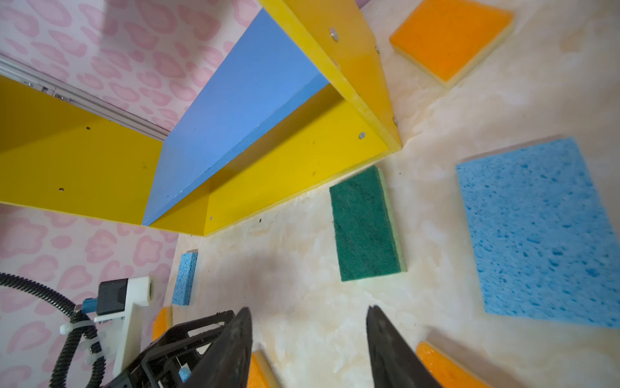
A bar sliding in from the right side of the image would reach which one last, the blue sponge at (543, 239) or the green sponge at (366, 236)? the green sponge
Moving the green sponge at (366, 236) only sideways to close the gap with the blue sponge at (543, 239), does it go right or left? right
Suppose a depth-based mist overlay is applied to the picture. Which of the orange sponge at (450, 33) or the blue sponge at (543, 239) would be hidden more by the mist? the orange sponge
